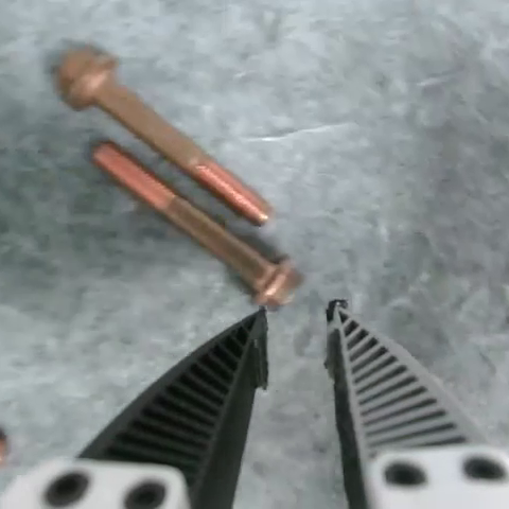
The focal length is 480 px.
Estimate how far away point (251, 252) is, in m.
0.153
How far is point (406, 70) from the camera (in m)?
0.179
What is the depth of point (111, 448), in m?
0.082
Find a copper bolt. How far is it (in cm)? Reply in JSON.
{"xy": [273, 281], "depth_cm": 15.0}
